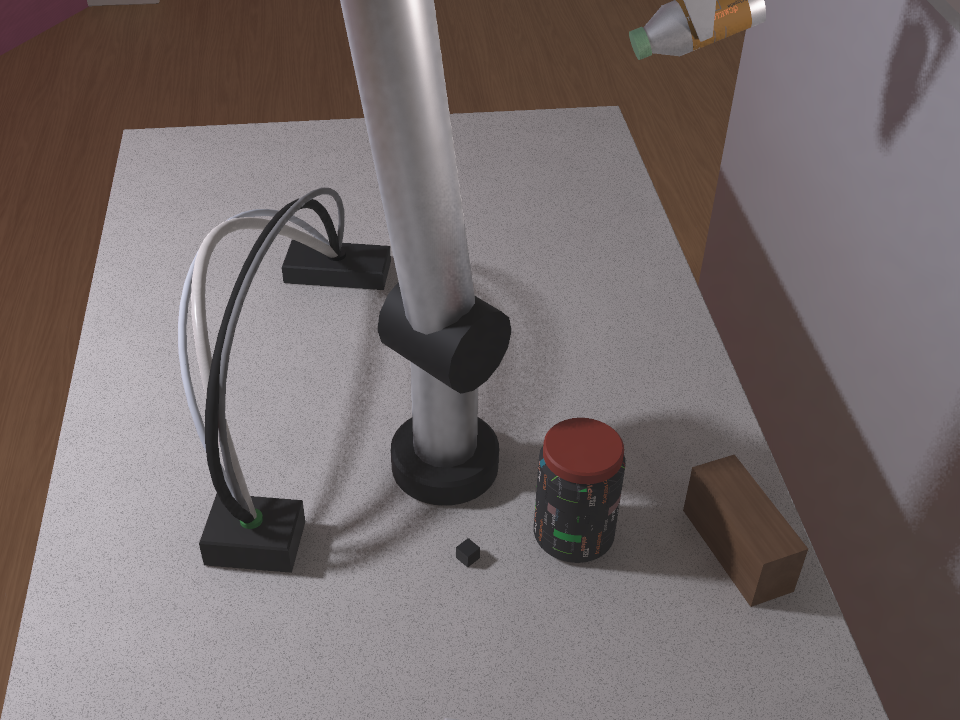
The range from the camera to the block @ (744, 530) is 1.036 meters.
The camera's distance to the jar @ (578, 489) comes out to 1.010 meters.
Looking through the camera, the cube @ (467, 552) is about 1.071 meters away.
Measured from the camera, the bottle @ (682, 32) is 1.105 meters away.
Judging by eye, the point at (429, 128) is 0.842 meters from the camera.
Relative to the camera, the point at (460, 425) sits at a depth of 1.093 meters.
